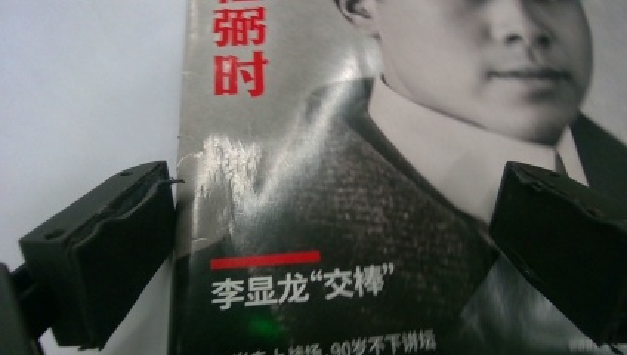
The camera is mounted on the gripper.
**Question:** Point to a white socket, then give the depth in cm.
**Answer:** I don't see any white socket in this image.

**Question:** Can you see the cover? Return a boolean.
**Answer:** True

